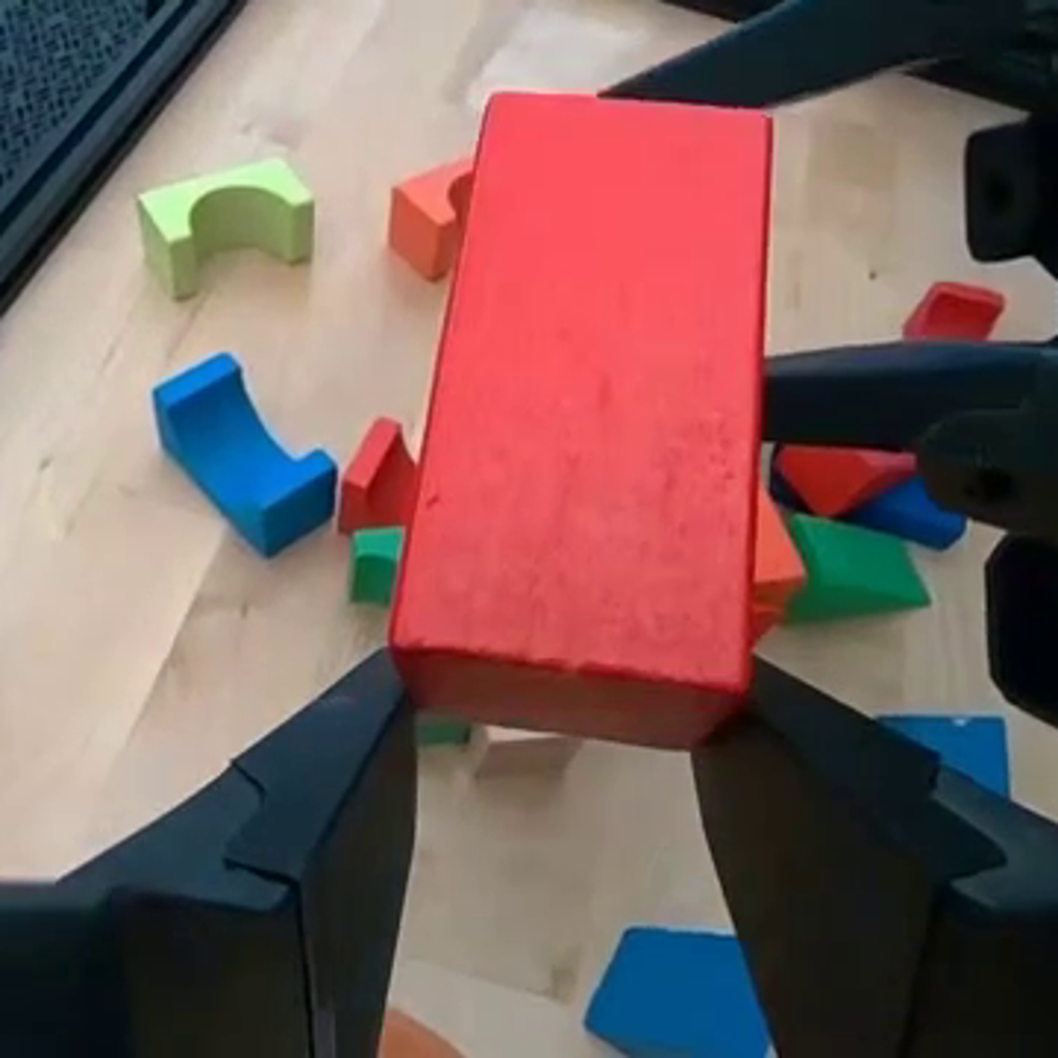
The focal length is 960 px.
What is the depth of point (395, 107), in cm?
45.8
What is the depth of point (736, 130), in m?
0.097
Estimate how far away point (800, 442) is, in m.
0.124
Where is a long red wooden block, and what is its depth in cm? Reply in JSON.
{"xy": [589, 415], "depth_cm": 8.6}
